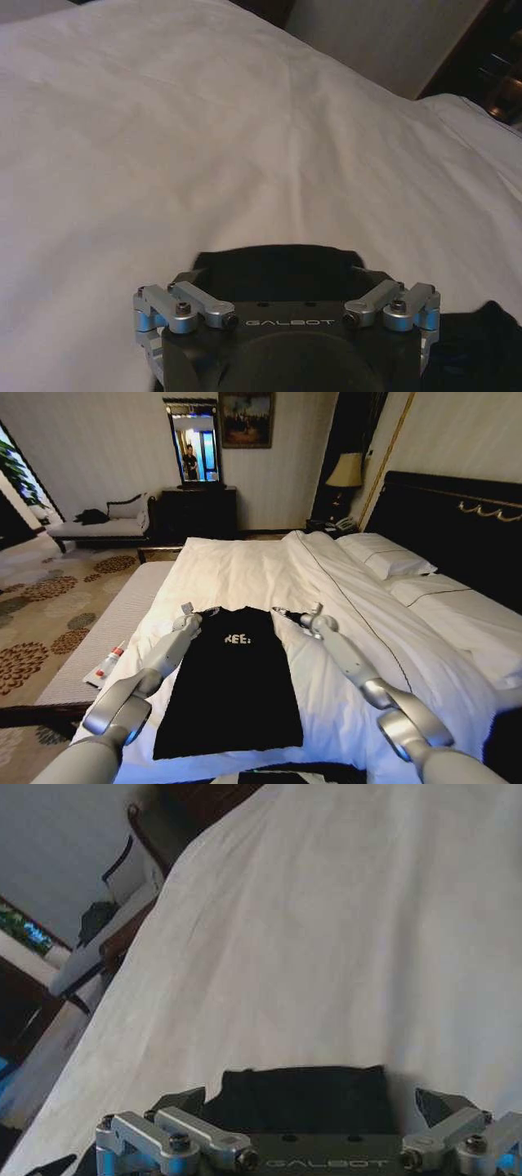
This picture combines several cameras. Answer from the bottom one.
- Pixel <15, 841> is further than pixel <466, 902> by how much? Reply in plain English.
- Depth difference is 340.8 centimeters.
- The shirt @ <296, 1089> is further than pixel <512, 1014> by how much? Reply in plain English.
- Depth difference is 7.9 centimeters.
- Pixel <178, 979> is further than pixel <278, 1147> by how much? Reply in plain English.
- Depth difference is 51.1 centimeters.
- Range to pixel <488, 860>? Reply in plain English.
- Depth: 31.8 centimeters.
